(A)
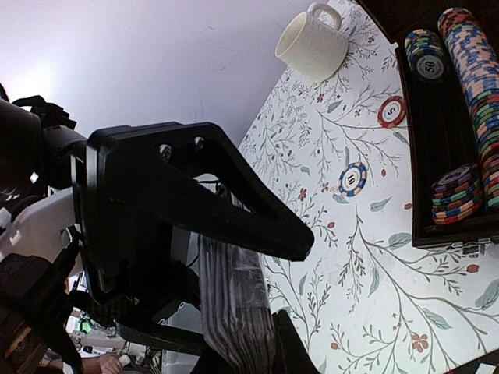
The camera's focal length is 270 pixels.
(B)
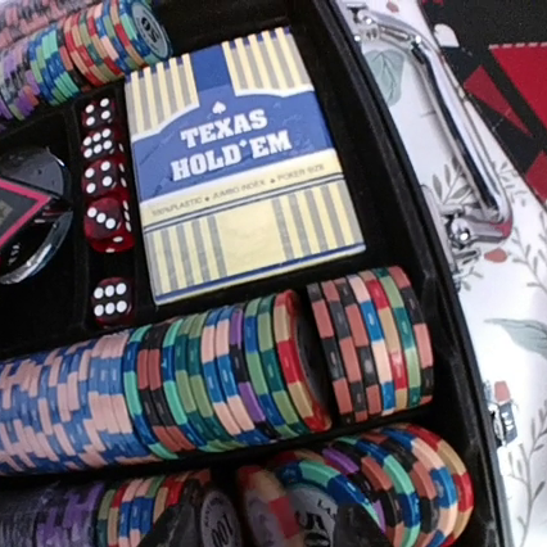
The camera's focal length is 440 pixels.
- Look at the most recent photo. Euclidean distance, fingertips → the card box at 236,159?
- 10 cm
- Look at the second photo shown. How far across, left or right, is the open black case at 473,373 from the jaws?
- 5 cm to the right
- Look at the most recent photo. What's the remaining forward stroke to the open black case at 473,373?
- 2 cm
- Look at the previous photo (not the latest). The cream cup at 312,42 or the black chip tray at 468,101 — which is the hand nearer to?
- The black chip tray
